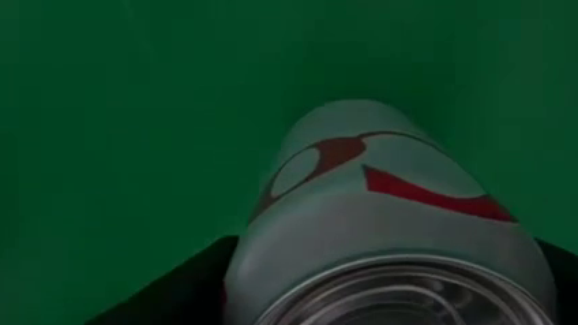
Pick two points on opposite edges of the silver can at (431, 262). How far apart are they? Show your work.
Real size ≈ 5.6 cm
Opposite edges: (232, 262), (545, 262)
Apparent size = 545 - 232 = 313 px
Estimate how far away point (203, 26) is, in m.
0.176
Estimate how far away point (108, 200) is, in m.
0.197
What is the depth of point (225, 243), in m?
0.101
